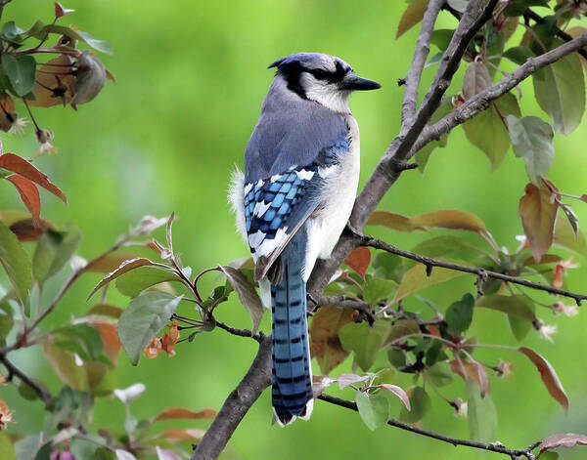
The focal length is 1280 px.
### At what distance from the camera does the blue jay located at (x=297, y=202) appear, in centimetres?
79.6 centimetres

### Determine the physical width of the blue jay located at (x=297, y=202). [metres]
0.077 metres

